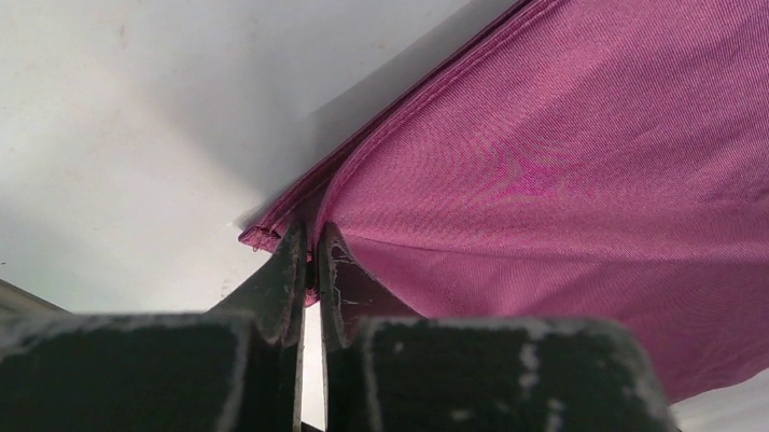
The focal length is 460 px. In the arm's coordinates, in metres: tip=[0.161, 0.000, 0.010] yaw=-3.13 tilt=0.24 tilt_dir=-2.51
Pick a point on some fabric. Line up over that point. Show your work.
Fabric: pixel (555, 187)
Where the gripper would land: (315, 227)
Error right in the image ≈ 0.083 m
Error up in the image ≈ 0.004 m
Image right, in the arm's axes = (cos(yaw), sin(yaw)) = (cos(-3.13), sin(-3.13)) = (-1.000, -0.012)
Image up, in the arm's axes = (-sin(yaw), cos(yaw)) = (0.012, -1.000)
Move = error right × image right + error up × image up = 0.083 × (-1.000, -0.012) + 0.004 × (0.012, -1.000) = (-0.083, -0.005) m
New position = tip + move = (0.161, 0.000) + (-0.083, -0.005) = (0.078, -0.005) m
Distance to move = √((-0.083)² + (-0.005)²) = 0.083 m
Lined up before moving (within 0.02 m)? 0.083 ≥ 0.02, so no
